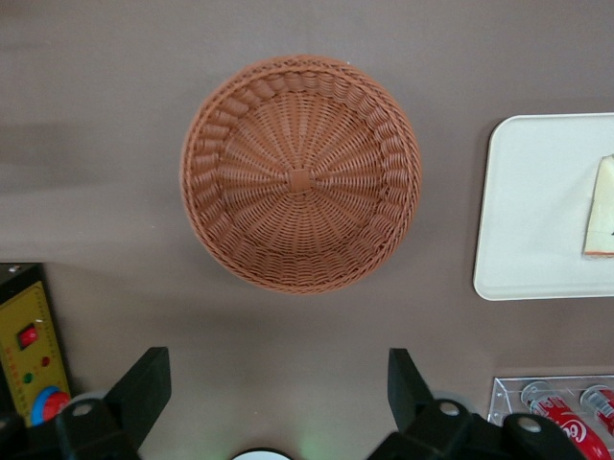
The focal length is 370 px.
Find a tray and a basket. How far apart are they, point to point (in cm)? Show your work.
Tray: pixel (544, 157), depth ≈ 49.7 cm
Basket: pixel (301, 176), depth ≈ 49.3 cm
Offset in the image plane ≈ 32.7 cm
Depth offset = 49.7 - 49.3 = 0.4 cm
Distance = √(offset in the image plane² + depth offset²) = √(32.7² + 0.4²) = 32.7 cm
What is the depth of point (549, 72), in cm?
46.5
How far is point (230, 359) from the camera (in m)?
0.595
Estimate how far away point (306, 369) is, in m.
0.602
